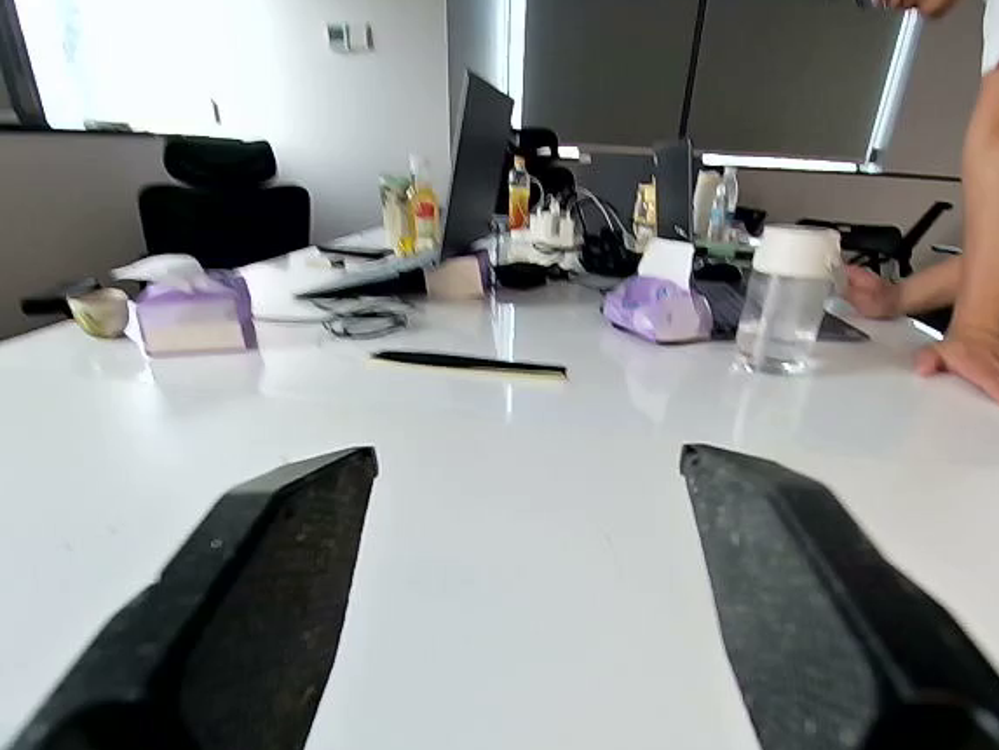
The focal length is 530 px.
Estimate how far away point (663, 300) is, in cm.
66.1
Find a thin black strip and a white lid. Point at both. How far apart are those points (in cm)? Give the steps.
Thin black strip: at (468, 365), depth ≈ 57.7 cm
White lid: at (797, 252), depth ≈ 54.5 cm
Difference across the image ≈ 36.2 cm
Depth difference = 57.7 − 54.5 = 3.2 cm
Total distance = √(difference across the image² + depth difference²) = √(36.2² + 3.2²) = 36.3 cm
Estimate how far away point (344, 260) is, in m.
1.052
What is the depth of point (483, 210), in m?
0.877
